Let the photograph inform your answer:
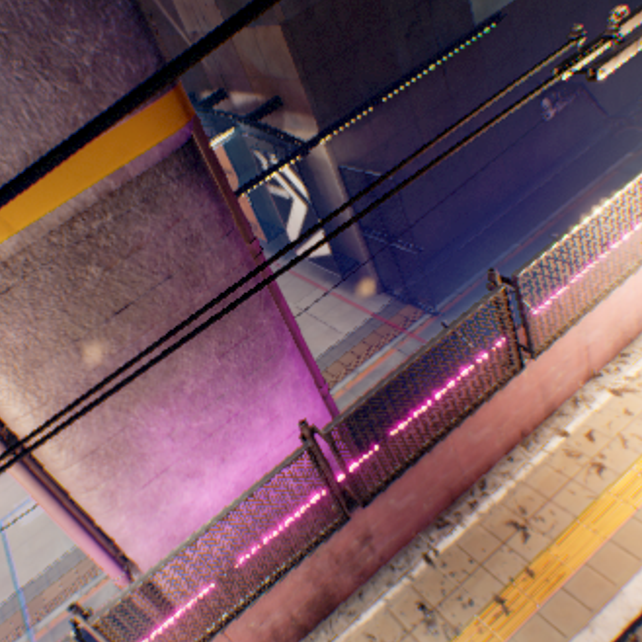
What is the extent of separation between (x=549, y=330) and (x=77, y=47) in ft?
18.1

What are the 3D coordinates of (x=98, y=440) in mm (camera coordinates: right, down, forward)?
(-2345, 1242, 6295)

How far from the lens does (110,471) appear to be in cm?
651

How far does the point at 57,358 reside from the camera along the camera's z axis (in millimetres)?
5740

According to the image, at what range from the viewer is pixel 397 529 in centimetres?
692

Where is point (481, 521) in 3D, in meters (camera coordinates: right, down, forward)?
(1.70, 2.19, 7.09)

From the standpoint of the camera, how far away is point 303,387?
7.73m

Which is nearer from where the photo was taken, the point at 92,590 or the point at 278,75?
the point at 92,590

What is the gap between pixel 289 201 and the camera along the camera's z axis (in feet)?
65.7

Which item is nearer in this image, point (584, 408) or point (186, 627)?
point (186, 627)

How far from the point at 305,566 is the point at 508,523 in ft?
7.47

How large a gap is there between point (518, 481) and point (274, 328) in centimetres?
323

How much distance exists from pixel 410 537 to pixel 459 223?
54.3 ft

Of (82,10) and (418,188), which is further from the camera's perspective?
(418,188)

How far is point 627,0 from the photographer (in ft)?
75.9

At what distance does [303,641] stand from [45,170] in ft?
21.0

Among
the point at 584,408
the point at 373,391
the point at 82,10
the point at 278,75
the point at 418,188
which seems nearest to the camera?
the point at 82,10

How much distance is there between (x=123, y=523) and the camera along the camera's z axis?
6880 millimetres

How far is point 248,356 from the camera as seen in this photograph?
23.1ft

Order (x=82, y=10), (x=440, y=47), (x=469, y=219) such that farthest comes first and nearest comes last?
1. (x=469, y=219)
2. (x=440, y=47)
3. (x=82, y=10)

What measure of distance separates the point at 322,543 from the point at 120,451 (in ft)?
7.61

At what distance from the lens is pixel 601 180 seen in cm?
2196

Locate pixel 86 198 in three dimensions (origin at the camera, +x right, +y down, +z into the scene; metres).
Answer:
(-2.12, -1.10, 5.37)
